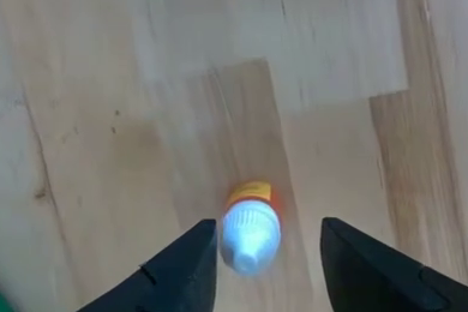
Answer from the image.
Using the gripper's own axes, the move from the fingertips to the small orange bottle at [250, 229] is 0.008 meters left, 0.004 meters up and 0.003 meters back.
